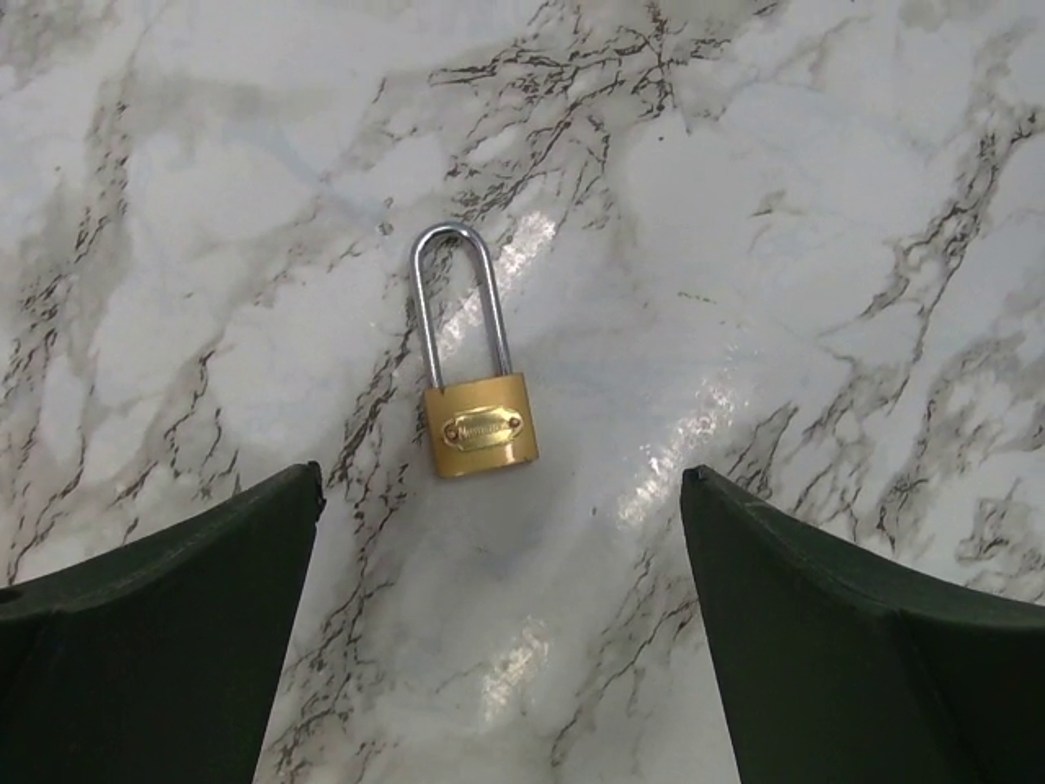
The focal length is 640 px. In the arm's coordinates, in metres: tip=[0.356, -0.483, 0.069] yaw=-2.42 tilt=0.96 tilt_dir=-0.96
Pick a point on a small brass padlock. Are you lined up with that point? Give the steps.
Small brass padlock: at (480, 423)
Where the gripper would land if it went straight down: (486, 473)
Error right in the picture ≈ -0.002 m
Error up in the picture ≈ 0.015 m
Picture right, in the arm's axes = (cos(yaw), sin(yaw)) = (cos(-2.42), sin(-2.42)) = (-0.751, -0.661)
Picture up, in the arm's axes = (-sin(yaw), cos(yaw)) = (0.661, -0.751)
Move = error right × picture right + error up × picture up = -0.002 × (-0.751, -0.661) + 0.015 × (0.661, -0.751) = (0.011, -0.010) m
Target = tip + move = (0.356, -0.483) + (0.011, -0.010) = (0.367, -0.493) m
Length of the move = √(0.011² + (-0.010)²) = 0.015 m
Lined up (within 0.02 m)? 0.015 < 0.02, so yes
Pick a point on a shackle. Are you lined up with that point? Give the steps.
Shackle: at (448, 229)
Where the gripper would land if it went straight down: (486, 473)
Error right in the picture ≈ -0.011 m
Error up in the picture ≈ 0.074 m
Picture right, in the arm's axes = (cos(yaw), sin(yaw)) = (cos(-2.42), sin(-2.42)) = (-0.751, -0.661)
Picture up, in the arm's axes = (-sin(yaw), cos(yaw)) = (0.661, -0.751)
Move = error right × picture right + error up × picture up = -0.011 × (-0.751, -0.661) + 0.074 × (0.661, -0.751) = (0.057, -0.048) m
Target = tip + move = (0.356, -0.483) + (0.057, -0.048) = (0.413, -0.531) m
Length of the move = √(0.057² + (-0.048)²) = 0.075 m
Lined up (within 0.02 m)? 0.075 ≥ 0.02, so no
